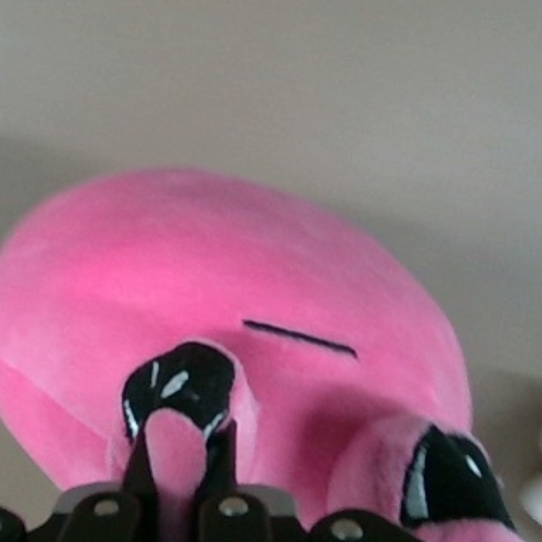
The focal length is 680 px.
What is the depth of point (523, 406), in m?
0.53
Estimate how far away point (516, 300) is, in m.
0.51
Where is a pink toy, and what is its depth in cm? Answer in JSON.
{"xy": [171, 305], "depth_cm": 19.6}
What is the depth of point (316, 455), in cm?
19.3
